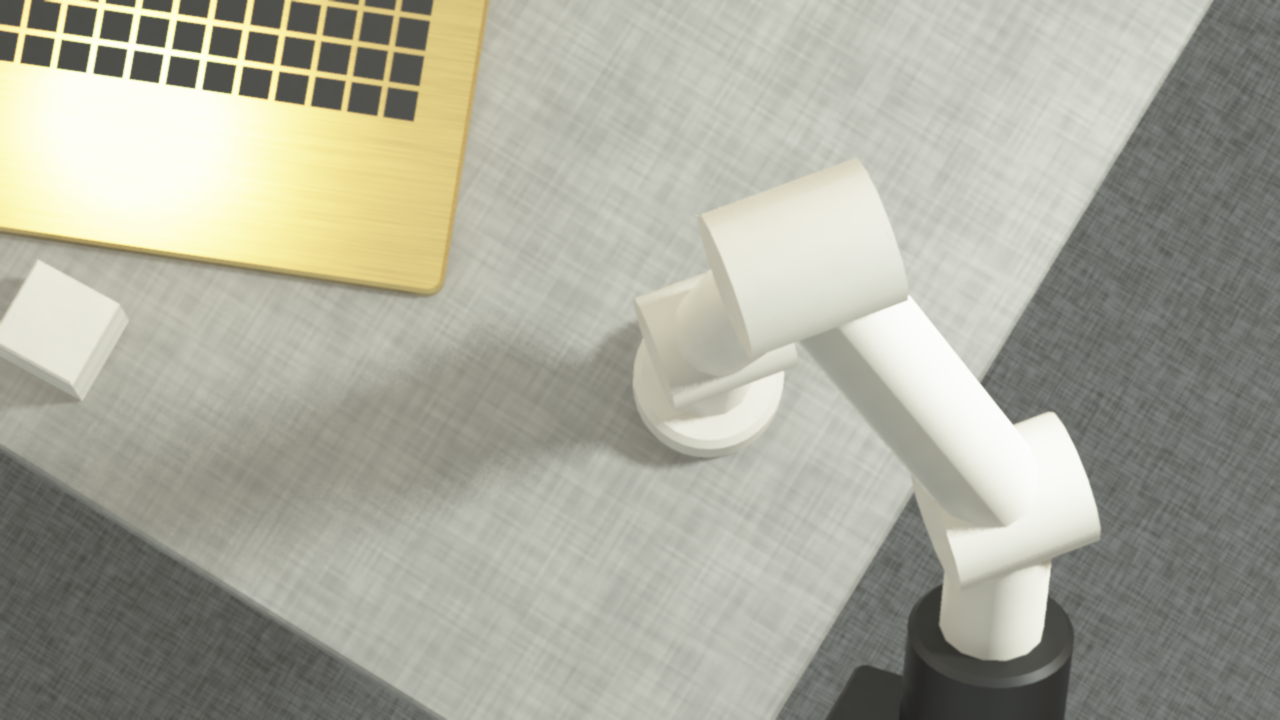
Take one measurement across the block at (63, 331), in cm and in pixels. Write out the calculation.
Real size: about 5.6 cm
Opposite edges: (11, 303), (107, 356)
Size in the image = sqrt((107 - 11)^2 + (356 - 303)^2) = 110 px
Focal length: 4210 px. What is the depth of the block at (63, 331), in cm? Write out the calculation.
Distance = focal length * real size / size in the image = 4210 * 5.6 / 110 = 214.3 cm
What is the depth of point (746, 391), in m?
2.11
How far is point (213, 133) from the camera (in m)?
2.17
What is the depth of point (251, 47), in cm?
217.6
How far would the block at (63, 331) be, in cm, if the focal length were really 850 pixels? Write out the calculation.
Distance = focal length * real size / size in the image = 850 * 5.6 / 110 = 43.3 cm
